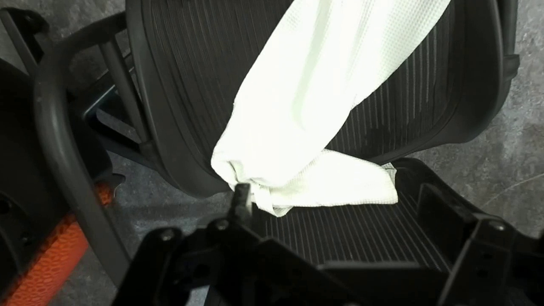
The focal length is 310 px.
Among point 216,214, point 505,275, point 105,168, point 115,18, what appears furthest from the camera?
point 216,214

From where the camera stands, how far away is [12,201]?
382 millimetres

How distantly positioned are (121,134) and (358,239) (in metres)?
0.835

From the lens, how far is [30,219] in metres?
0.397

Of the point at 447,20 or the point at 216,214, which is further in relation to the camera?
the point at 216,214

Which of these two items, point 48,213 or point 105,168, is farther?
point 105,168

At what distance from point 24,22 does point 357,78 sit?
2.917ft

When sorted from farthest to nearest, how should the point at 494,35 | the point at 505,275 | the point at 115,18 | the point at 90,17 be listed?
1. the point at 90,17
2. the point at 115,18
3. the point at 494,35
4. the point at 505,275

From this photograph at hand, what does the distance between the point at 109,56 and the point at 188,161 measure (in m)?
0.194

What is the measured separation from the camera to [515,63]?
428 mm

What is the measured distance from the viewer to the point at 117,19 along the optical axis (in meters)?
0.459

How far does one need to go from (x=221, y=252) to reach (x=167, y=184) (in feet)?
3.411

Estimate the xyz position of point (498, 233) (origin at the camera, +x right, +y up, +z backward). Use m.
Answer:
(0.079, -0.028, -0.110)

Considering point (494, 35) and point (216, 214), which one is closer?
point (494, 35)

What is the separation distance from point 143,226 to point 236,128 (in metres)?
0.822

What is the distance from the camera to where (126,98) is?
465 mm

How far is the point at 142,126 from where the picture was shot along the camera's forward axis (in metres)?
0.475

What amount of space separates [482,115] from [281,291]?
1.653ft

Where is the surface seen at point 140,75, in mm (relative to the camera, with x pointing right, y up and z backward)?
(-189, 111, -444)

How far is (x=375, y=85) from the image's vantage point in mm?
476

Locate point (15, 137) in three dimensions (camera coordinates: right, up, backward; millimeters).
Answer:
(-338, 22, -409)

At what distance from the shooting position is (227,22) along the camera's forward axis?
45.7 centimetres

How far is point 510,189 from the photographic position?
102.9 centimetres
